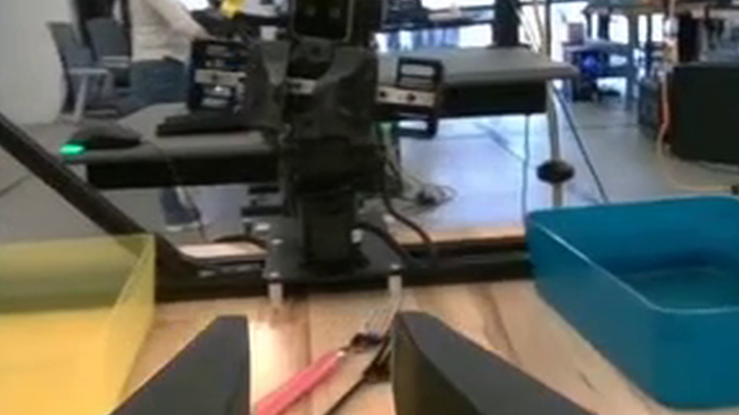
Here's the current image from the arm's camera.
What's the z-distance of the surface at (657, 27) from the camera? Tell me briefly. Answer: About 5.26 m.
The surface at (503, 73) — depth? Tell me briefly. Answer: 1.21 m, roughly.
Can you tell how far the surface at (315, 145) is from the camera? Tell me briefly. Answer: Roughly 0.74 m from the viewpoint.
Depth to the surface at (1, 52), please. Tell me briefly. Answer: Maybe 5.36 m.
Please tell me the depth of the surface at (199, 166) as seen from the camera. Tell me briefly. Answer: I'd say 1.23 m.
